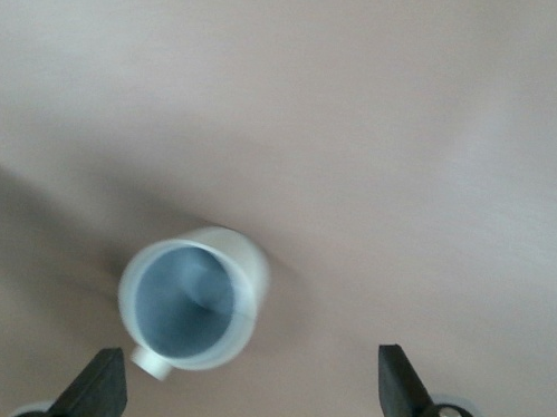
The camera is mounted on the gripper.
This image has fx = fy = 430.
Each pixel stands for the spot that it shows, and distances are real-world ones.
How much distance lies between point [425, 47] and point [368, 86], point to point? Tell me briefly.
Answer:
5.3 cm or so.
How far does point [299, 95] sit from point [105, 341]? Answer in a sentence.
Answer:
That's roughly 27.5 cm.
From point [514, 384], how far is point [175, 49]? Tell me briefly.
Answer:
Around 39.1 cm.
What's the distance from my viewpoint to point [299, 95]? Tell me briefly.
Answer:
34.8 cm from the camera.
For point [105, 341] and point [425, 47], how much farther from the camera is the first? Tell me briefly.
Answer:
5.3 cm behind.
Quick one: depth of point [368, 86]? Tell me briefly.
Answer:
About 34.2 cm from the camera.
